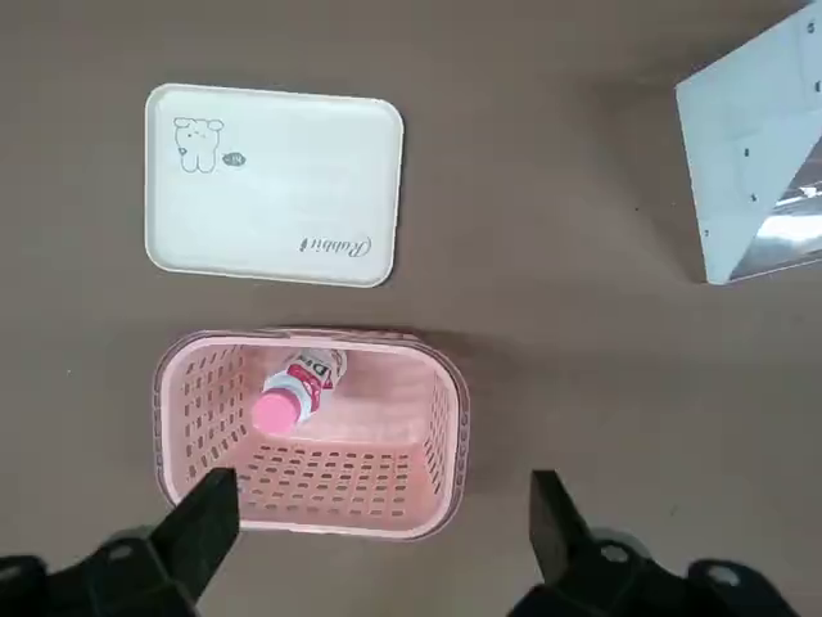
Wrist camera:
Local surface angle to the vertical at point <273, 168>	89 deg
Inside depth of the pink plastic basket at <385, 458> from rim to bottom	0.17 m
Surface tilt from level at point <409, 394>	7 deg
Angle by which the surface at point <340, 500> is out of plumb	3 deg
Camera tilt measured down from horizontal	82 deg
